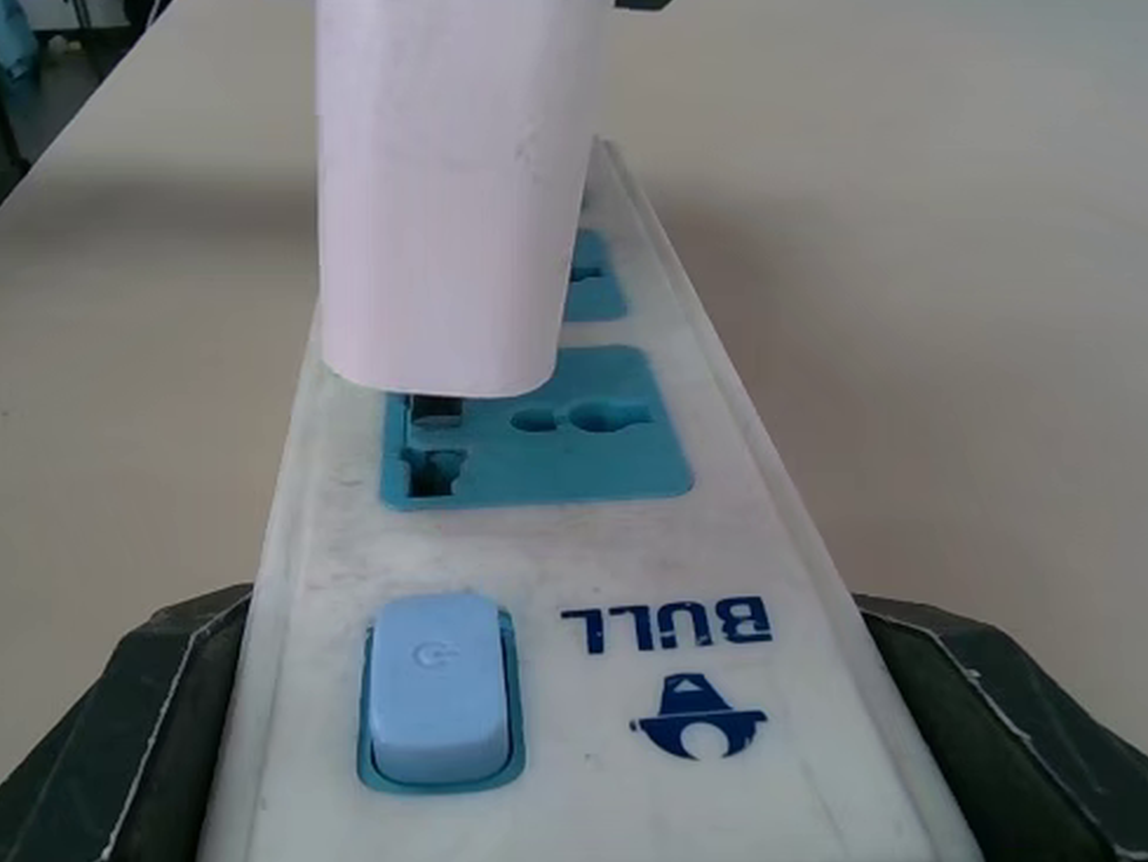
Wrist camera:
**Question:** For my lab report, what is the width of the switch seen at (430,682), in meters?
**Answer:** 0.011 meters

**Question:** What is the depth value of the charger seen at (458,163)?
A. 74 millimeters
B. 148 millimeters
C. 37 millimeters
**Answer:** A. 74 millimeters

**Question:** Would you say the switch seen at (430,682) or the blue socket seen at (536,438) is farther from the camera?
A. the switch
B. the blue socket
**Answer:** B. the blue socket

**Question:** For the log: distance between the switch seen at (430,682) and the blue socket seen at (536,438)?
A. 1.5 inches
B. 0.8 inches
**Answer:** A. 1.5 inches

